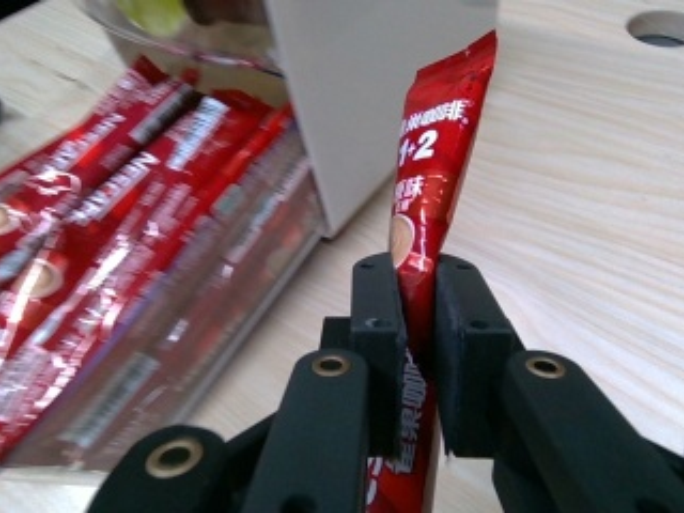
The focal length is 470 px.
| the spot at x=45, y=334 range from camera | 157 millimeters |
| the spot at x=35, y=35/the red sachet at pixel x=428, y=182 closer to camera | the red sachet at pixel x=428, y=182 |
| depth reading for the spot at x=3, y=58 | 439 millimeters |
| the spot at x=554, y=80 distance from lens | 291 millimeters |
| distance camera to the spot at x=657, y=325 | 185 millimeters |
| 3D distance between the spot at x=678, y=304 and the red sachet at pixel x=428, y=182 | 161 millimeters |
